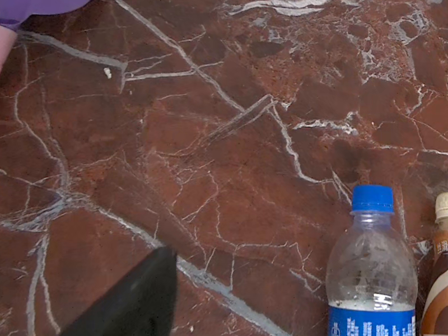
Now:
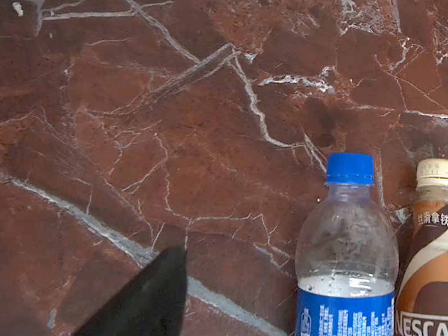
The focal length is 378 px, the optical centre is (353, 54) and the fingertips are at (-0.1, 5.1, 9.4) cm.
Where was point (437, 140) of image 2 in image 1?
out of view
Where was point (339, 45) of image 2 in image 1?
[361, 92]
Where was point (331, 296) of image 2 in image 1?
[357, 309]
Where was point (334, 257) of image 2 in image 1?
[359, 277]
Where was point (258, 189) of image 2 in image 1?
[293, 220]
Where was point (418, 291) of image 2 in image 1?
[437, 314]
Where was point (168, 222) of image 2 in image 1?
[218, 247]
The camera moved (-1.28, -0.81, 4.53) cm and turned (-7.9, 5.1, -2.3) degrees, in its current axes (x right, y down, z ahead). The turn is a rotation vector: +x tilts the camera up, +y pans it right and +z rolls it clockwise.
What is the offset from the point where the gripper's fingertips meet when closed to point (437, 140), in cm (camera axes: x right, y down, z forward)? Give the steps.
In image 1: out of view, so can't triangulate
Depth ≈ 30.8 cm
Right of the camera ≈ 6.8 cm
Down from the camera ≈ 6.6 cm
From the fingertips = (right, down, depth) − fingertips = (6.8, 6.6, 30.8) − (-0.1, 5.1, 9.4) = (6.9, 1.5, 21.4) cm
If I closed now, would that point be between the fingertips? no
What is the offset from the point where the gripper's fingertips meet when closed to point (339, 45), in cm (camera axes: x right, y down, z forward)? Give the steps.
In image 1: (361, 92)
Lens distortion: small
Without the rotation = (361, 92) rotated by (7.9, -5.1, 2.3) degrees = (327, 39)
Parallax in x = 327 − 339 = -12 px
Pixels from centre = 327 − 353 = -26 px
Depth = (focal length × move right − pixels from centre × move ahead) ÷ parallax = (378 × (-1.28) − (-26) × 4.53) ÷ (-12) = (-483.84 − (-117.78)) ÷ (-12) = -366.06 ÷ (-12) = 30.5 cm
Right of the camera = (x − centre x) × depth ÷ focal length = (339 − 353) × 30.5 ÷ 378 = -1.1 cm
Down from the camera = (y − centre y) × depth ÷ focal length = (45 − 54) × 30.5 ÷ 378 = -0.7 cm
From the fingertips = (right, down, depth) − fingertips = (-1.1, -0.7, 30.5) − (-0.1, 5.1, 9.4) = (-1.0, -5.8, 21.1) cm
If I closed now, would that point be between the fingertips? no
